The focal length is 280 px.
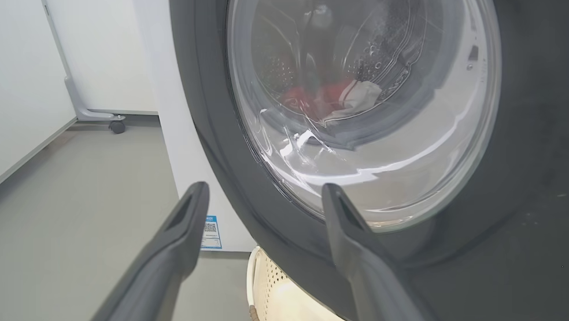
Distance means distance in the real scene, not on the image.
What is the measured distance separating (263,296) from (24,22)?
3.386 ft

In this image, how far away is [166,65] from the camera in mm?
388

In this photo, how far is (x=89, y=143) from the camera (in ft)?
3.333

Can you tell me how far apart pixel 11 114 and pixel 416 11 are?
106.9 cm

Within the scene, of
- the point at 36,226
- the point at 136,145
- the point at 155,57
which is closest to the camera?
the point at 155,57

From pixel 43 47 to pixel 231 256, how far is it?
927 mm

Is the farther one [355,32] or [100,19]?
[100,19]

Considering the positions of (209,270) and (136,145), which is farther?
(136,145)

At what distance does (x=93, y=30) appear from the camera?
883mm

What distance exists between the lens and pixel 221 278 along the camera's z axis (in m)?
0.595

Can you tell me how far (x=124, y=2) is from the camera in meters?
0.824

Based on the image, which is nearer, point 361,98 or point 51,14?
point 361,98

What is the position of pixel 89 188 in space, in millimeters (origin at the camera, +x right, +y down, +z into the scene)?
(-581, 86, 817)

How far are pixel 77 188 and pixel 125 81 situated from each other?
0.415 metres

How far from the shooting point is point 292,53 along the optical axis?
0.447 m

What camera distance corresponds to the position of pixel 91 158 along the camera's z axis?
3.075 feet

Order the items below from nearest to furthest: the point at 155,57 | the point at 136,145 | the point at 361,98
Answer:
1. the point at 155,57
2. the point at 361,98
3. the point at 136,145

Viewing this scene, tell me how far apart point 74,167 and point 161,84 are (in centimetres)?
72.7

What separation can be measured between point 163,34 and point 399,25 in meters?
0.335

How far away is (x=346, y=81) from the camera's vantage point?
0.486 m

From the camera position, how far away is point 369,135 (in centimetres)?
47.2

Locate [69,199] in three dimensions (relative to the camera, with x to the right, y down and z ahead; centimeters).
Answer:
(-61.9, 11.3, 78.0)

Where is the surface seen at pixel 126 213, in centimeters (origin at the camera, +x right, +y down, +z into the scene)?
(-42.0, 14.3, 74.1)
